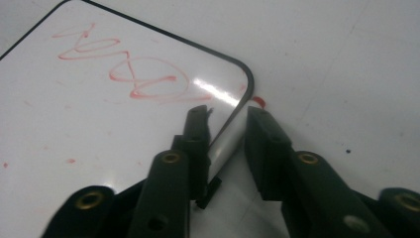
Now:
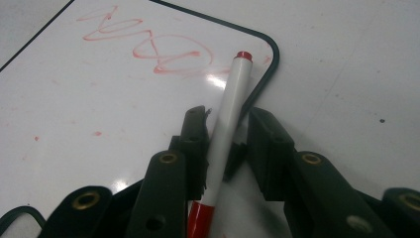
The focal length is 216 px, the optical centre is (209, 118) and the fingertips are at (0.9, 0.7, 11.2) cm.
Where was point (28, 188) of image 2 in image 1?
out of view
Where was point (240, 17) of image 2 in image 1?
[216, 41]
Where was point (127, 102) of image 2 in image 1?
[102, 128]
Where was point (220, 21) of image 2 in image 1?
[197, 45]
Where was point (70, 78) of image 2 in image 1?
[44, 100]
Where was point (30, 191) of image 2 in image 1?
out of view
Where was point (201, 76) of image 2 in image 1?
[178, 103]
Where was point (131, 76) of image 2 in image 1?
[107, 100]
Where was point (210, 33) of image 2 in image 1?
[187, 57]
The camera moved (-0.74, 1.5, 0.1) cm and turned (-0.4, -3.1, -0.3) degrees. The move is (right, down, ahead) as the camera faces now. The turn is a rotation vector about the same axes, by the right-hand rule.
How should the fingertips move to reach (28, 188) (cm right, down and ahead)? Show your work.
Match in image 1: out of view, so can't triangulate
Estimated depth ≈ 13.0 cm
Right of the camera = (x - centre x) · depth / focal length = (28 - 209) · 13.0 / 216 = -10.9 cm
Down from the camera = (y - centre y) · depth / focal length = (188 - 118) · 13.0 / 216 = 4.2 cm
Offset = (right, down, depth) - fingertips = (-10.9, 4.2, 13.0) - (0.9, 0.7, 11.2) = (-11.8, 3.5, 1.8) cm
Between the fingers? no
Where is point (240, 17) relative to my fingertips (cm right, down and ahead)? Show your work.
Match in image 1: (216, 41)
Lens distortion: small
With the camera's turn undone = (216, 41) rotated by (0.4, 3.1, 0.3) degrees = (228, 39)
Parallax in y = 39 - 17 = 22 px
Pixels from centre = 39 - 118 = -79 px
Depth = (focal length · move down - pixels from centre · move ahead) / parallax = (216 · 1.5 - (-79) · 0.1) / 22 = (324 - (-7.9)) / 22 = 331.9 / 22 = 15.1 cm
Right of the camera = (x - centre x) · depth / focal length = (240 - 209) · 15.1 / 216 = 2.2 cm
Down from the camera = (y - centre y) · depth / focal length = (17 - 118) · 15.1 / 216 = -7.1 cm
Offset = (right, down, depth) - fingertips = (2.2, -7.1, 15.1) - (0.9, 0.7, 11.2) = (1.3, -7.8, 3.9) cm
Between the fingers? no
